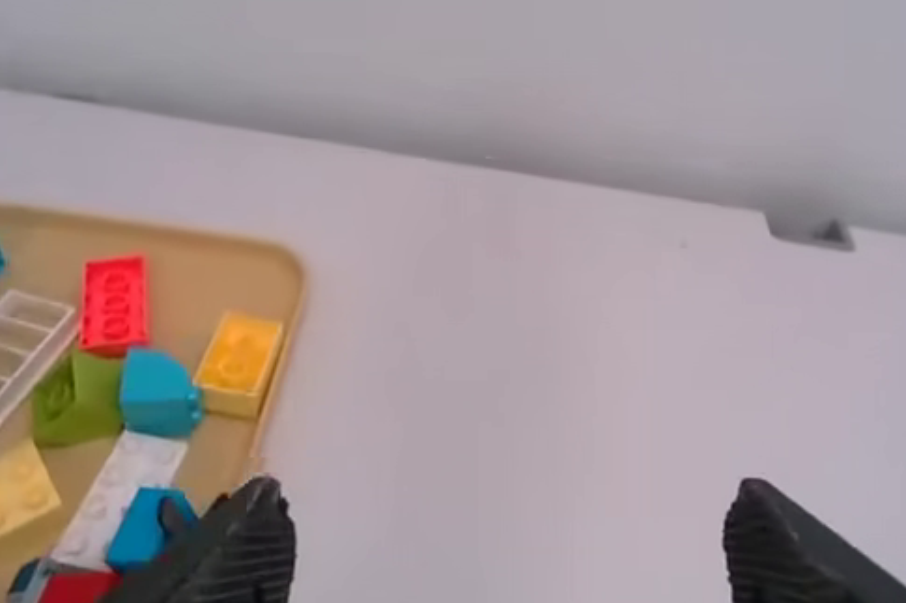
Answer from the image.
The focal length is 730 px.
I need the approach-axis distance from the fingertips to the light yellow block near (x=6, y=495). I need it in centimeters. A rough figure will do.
I'd say 16 cm.
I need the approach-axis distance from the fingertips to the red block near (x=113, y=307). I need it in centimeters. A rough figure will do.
I'd say 27 cm.
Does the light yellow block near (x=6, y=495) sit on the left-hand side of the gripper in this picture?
yes
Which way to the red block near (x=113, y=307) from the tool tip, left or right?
The red block near (x=113, y=307)? left.
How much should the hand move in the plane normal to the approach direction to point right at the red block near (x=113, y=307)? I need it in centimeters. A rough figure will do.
Aligning the claw with the red block near (x=113, y=307) in the tool frame takes 21 cm to the left and 13 cm down.
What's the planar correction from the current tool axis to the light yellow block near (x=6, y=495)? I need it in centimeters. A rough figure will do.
It's 21 cm to the left and 15 cm down.
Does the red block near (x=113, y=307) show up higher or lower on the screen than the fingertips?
In the 2D image, the red block near (x=113, y=307) appears higher than the fingertips.
